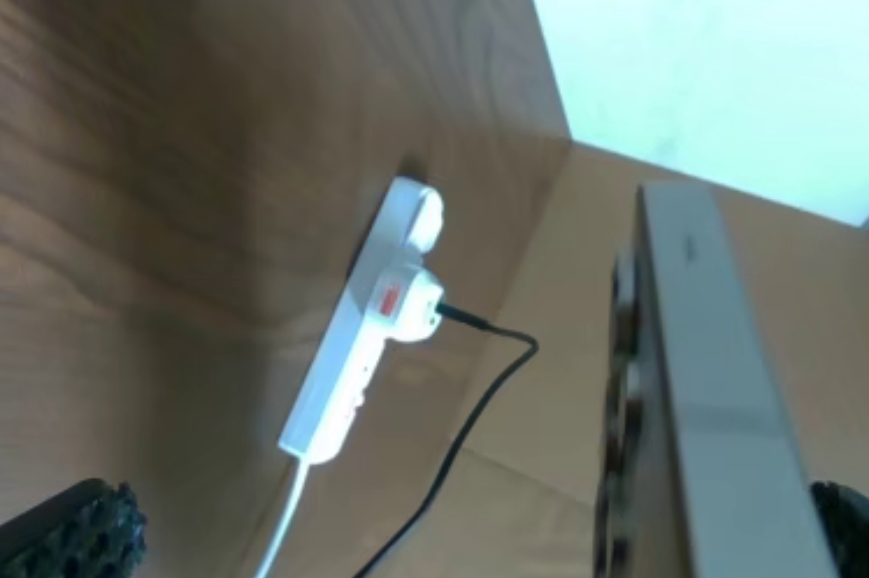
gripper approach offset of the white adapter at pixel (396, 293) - 36.9 centimeters
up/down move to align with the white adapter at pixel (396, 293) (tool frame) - 17.0 centimeters down
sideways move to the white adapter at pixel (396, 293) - 5.0 centimeters to the left
